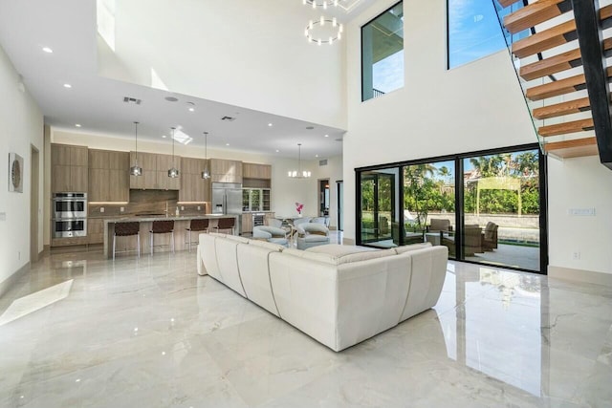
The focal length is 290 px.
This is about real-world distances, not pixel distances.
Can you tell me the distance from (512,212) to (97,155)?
416 inches

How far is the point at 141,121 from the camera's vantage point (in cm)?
733

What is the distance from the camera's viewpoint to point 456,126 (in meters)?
5.97

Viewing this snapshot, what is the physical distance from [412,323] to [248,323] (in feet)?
5.64

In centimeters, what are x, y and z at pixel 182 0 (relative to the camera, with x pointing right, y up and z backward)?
(-240, 395, -562)

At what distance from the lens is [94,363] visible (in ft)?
7.42

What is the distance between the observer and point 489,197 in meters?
5.57

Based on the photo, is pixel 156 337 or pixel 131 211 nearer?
pixel 156 337

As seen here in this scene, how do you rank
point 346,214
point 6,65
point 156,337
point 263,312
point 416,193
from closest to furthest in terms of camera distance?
point 156,337
point 263,312
point 6,65
point 416,193
point 346,214

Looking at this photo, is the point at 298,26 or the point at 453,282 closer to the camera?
the point at 453,282

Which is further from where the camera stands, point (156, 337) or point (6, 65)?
point (6, 65)

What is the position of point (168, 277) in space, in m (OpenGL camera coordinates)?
(-2.29, -1.23, -4.83)

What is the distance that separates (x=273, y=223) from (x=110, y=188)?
5597 millimetres

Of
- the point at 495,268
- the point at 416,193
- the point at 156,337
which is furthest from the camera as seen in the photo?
the point at 416,193

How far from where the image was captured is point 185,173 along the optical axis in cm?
1002

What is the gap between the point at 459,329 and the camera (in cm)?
288

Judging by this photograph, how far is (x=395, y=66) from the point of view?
724 centimetres

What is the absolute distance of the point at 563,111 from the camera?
11.5ft

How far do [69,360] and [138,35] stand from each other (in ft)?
17.2

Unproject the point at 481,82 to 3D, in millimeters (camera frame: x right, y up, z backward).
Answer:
(3376, 2337, -5578)

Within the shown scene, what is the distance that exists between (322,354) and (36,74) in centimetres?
597

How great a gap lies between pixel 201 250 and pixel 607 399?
4773 mm

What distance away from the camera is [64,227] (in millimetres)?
7793
